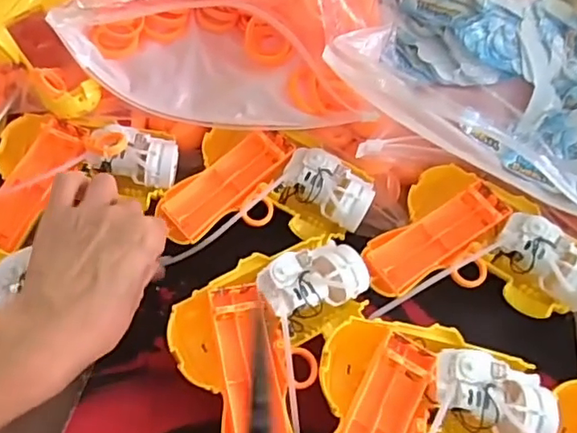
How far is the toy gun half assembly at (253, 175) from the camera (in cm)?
43.4
